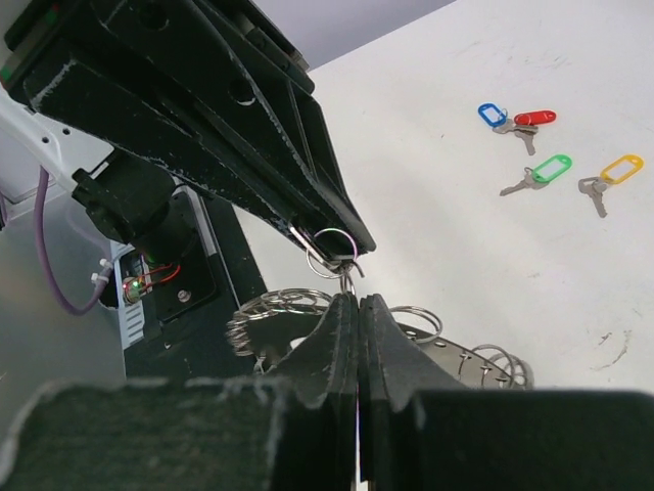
**Question:** Estimate depth: pixel (155, 236). No need to be exact.
**Answer:** Around 0.52 m.

**Question:** Length of the straight line joining pixel (155, 236) and pixel (327, 170)? No need to be exact.
**Answer:** About 0.37 m.

**Question:** Please report the distance between the lens and pixel (499, 104). No need to be exact.
**Answer:** I'd estimate 0.55 m.

**Question:** What's the 3D distance pixel (499, 104) to pixel (477, 84)? No need to be exact.
**Answer:** Roughly 0.06 m.

**Question:** Identify the one closer to the camera: pixel (473, 180) or pixel (327, 170).
**Answer:** The closer one is pixel (327, 170).

**Question:** What depth would a depth sensor at the camera report for pixel (154, 221)? No need to be exact.
**Answer:** 0.51 m, roughly.

**Question:** which is deeper pixel (548, 426) or pixel (477, 84)
**Answer:** Pixel (477, 84), I'd say.

